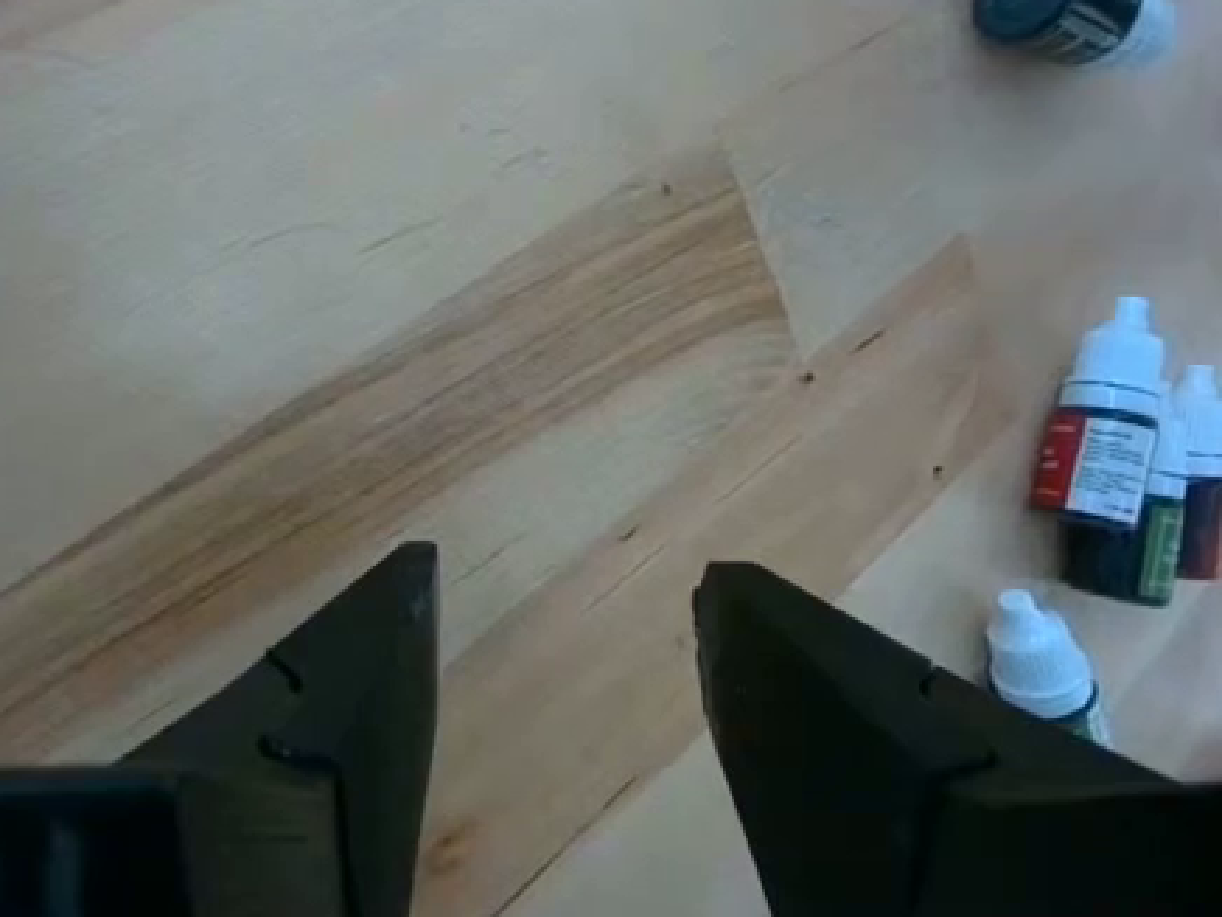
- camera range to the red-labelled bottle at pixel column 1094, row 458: 7 in
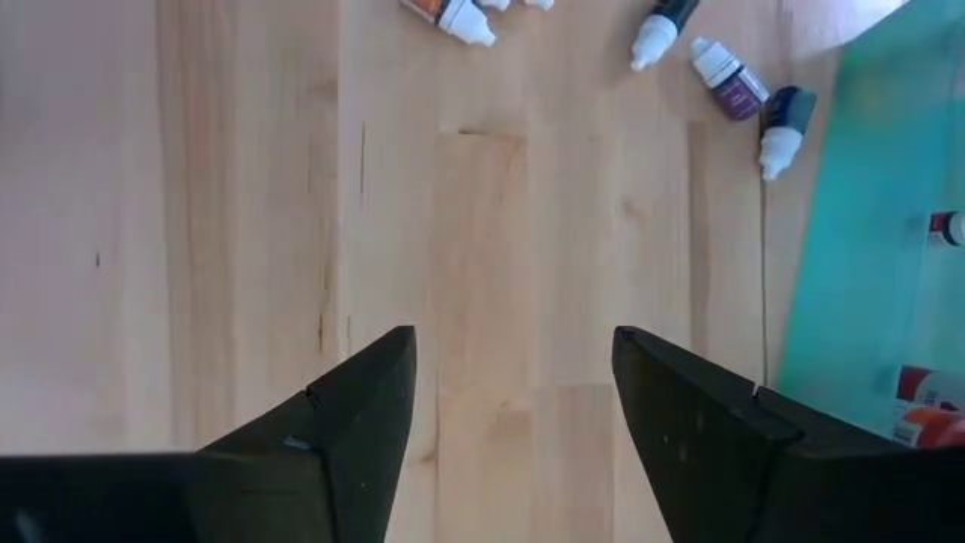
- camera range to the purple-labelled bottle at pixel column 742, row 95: 10 in
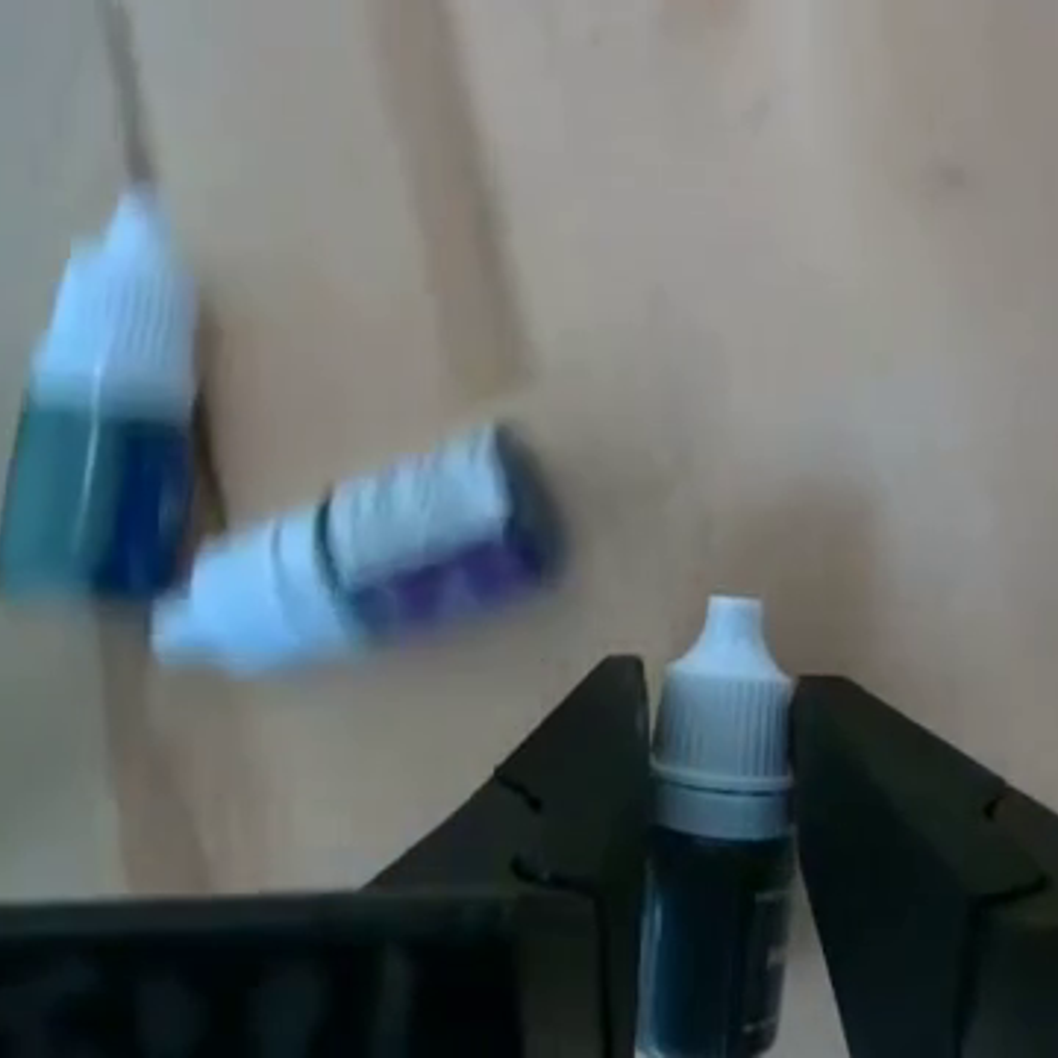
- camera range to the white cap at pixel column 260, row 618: 4 in
